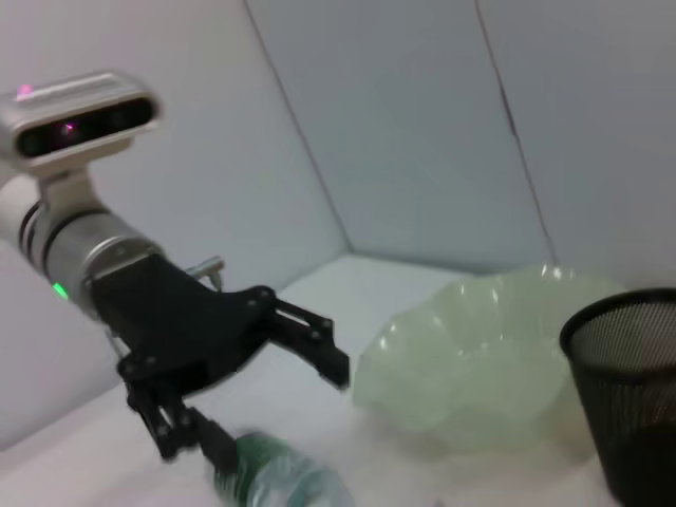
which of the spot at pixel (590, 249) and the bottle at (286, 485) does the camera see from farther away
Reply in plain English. Of the pair the spot at pixel (590, 249) and the bottle at (286, 485), the one farther out is the spot at pixel (590, 249).
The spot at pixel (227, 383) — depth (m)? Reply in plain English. The estimated depth of the spot at pixel (227, 383) from the camera is 0.718 m.
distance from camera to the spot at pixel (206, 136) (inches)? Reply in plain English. The camera is separated from the spot at pixel (206, 136) by 34.9 in.
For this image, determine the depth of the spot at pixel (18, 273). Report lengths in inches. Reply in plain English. The spot at pixel (18, 273) appears at a camera distance of 31.4 in.
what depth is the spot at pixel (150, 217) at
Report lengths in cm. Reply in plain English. The range from the camera to the spot at pixel (150, 217) is 86.8 cm.
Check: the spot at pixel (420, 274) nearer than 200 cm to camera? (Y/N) Y
